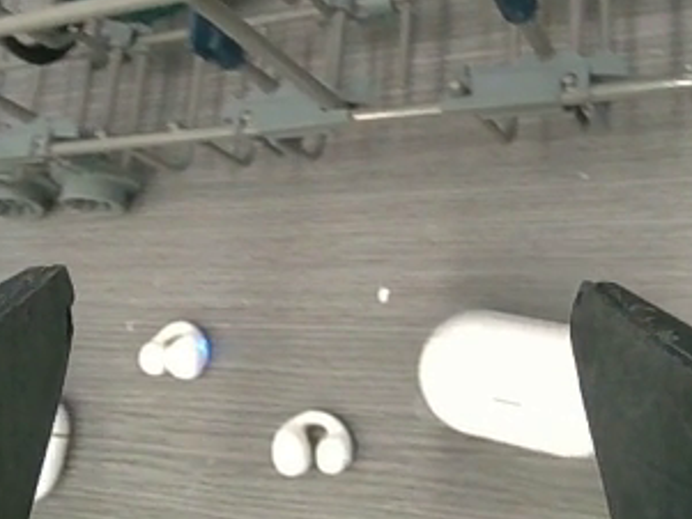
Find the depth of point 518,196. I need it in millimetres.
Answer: 313mm
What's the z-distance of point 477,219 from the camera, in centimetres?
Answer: 31.8cm
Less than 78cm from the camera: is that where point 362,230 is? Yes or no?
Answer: yes
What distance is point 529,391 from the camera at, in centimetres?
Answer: 27.1cm
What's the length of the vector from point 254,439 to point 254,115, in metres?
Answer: 0.129m
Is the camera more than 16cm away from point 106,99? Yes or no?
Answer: yes
